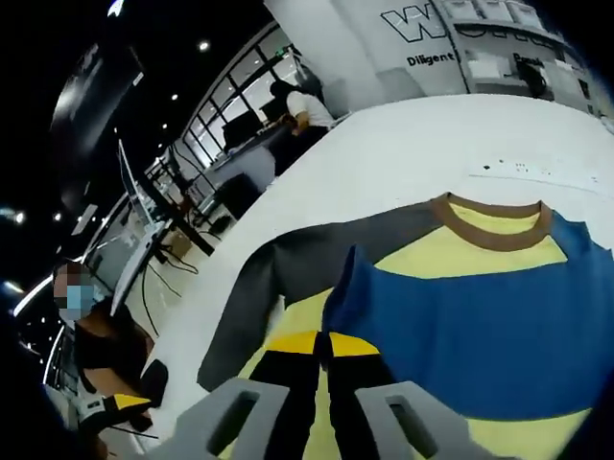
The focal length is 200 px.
Looking through the camera, pixel (266, 344) is about 0.180 meters away.
Pixel (241, 149) and pixel (428, 145) are 2.244 meters apart.
The photo places pixel (242, 314) at a depth of 0.226 meters.
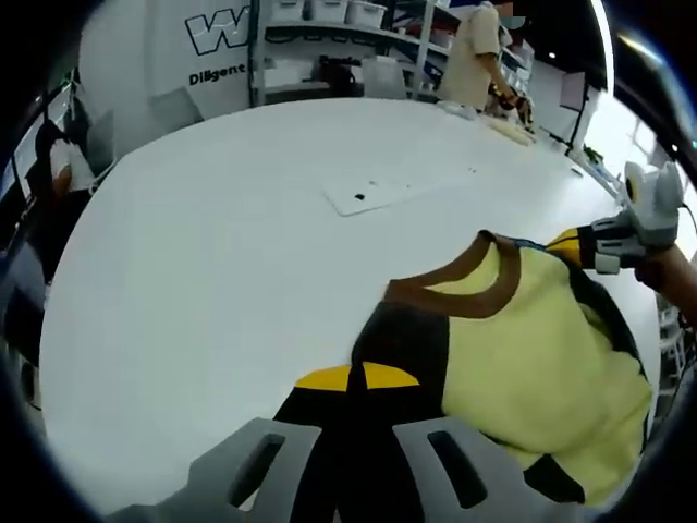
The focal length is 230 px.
Looking through the camera, pixel (452, 314) is about 0.131 meters away.
Pixel (268, 293) and pixel (382, 178) are 0.191 meters apart.
The photo places pixel (501, 301) at a depth of 0.144 meters.
